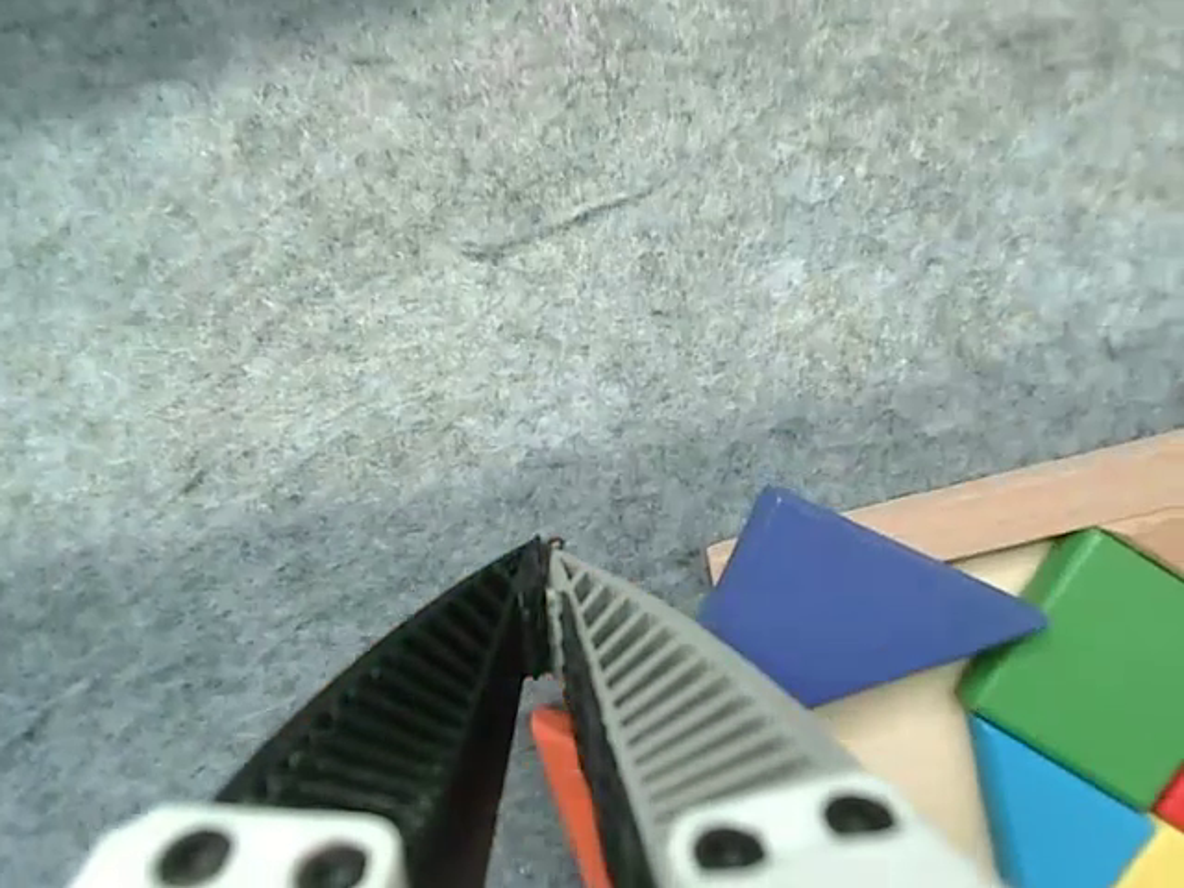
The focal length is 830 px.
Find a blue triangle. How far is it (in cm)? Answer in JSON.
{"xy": [837, 609], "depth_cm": 12.8}
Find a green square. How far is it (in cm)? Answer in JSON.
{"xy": [1086, 689], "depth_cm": 13.3}
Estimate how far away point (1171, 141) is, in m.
0.133
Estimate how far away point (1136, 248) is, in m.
0.135
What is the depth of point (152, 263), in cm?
14.3
